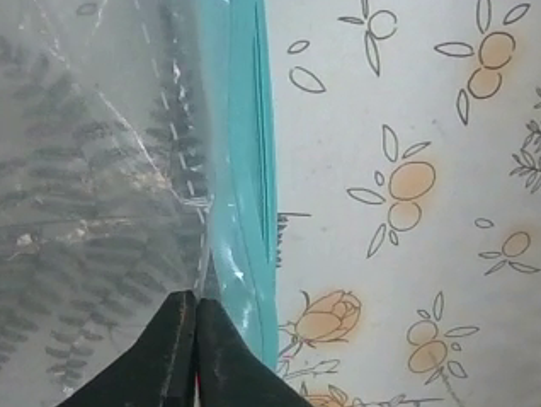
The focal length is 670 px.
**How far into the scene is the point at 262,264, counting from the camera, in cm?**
~17.0 cm

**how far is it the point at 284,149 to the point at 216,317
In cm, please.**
~5.1 cm

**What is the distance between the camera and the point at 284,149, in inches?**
~6.3 in

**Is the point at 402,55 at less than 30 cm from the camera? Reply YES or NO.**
YES

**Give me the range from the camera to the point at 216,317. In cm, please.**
~12.6 cm

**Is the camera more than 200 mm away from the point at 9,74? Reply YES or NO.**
NO

